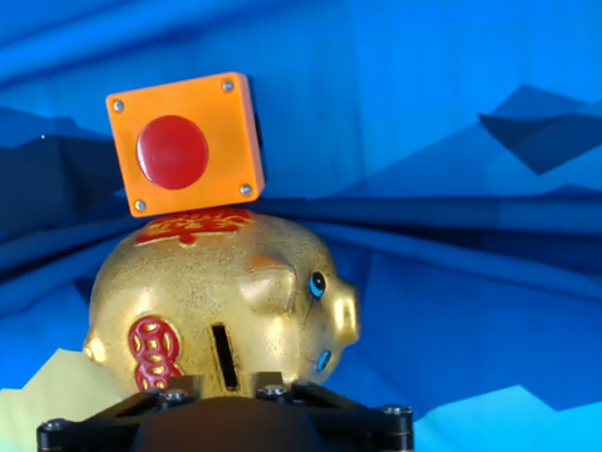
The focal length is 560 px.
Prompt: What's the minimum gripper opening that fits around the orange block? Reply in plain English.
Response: Something like 8.1 cm.

